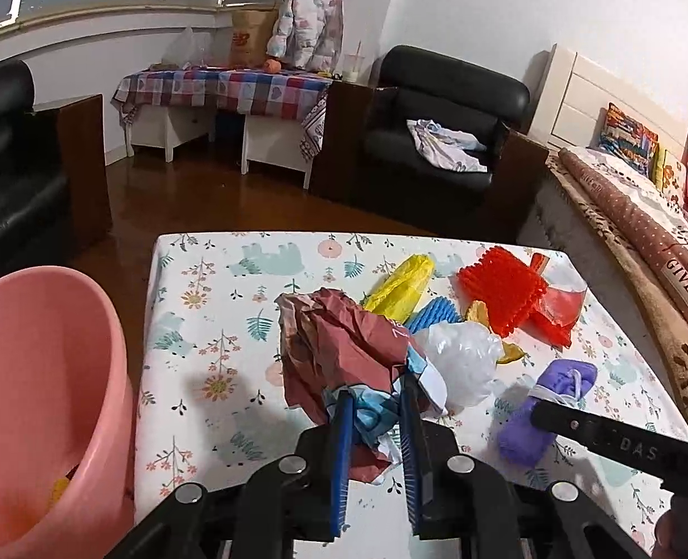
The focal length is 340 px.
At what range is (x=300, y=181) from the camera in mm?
1668

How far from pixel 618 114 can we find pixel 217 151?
230.1cm

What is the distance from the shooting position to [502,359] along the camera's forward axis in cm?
24.8

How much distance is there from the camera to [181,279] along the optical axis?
0.267 metres

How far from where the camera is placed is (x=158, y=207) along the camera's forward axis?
4.344 ft

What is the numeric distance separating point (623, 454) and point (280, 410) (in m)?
0.197

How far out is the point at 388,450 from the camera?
0.387 ft

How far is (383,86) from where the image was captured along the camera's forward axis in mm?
1613

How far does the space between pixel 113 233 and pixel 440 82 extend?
167.6 cm

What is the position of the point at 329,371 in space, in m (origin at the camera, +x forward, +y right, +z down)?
(0.130, -0.006, 0.036)

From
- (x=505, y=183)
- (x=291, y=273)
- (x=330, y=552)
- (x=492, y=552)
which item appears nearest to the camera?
(x=492, y=552)

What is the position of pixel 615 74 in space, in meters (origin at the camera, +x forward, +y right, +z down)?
(1.258, 1.524, -1.276)

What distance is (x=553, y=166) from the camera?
3.817 ft

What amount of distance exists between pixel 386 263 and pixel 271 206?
1.193m

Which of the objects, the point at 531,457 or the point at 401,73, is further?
the point at 401,73

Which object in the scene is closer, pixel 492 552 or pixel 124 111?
pixel 492 552

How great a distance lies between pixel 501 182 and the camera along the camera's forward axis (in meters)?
1.223

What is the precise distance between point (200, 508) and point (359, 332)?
0.091 meters

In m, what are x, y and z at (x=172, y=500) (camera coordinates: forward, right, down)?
(0.060, -0.042, 0.049)

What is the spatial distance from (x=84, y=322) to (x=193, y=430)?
129 mm

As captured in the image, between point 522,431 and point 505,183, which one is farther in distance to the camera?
point 505,183

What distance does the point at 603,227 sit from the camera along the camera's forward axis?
677 mm

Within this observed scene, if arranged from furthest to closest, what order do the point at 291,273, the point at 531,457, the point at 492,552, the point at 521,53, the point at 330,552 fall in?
the point at 521,53 → the point at 291,273 → the point at 531,457 → the point at 330,552 → the point at 492,552
